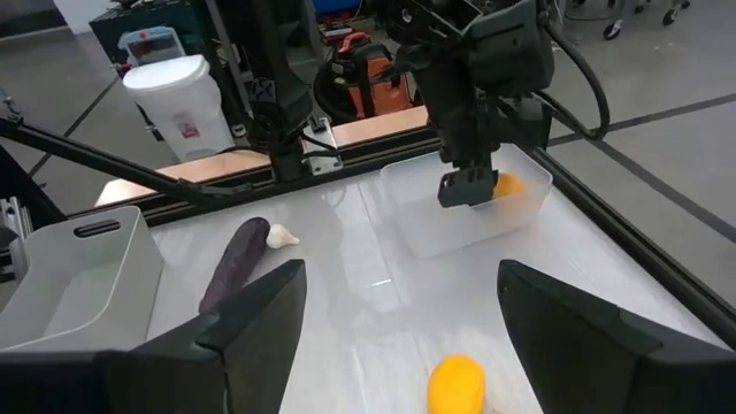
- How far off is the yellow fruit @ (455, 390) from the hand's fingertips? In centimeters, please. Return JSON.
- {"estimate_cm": 22.9}
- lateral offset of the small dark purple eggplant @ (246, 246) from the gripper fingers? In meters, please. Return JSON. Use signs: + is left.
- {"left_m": 0.163}
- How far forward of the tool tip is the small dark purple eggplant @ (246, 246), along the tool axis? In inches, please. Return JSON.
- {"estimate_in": 12.6}
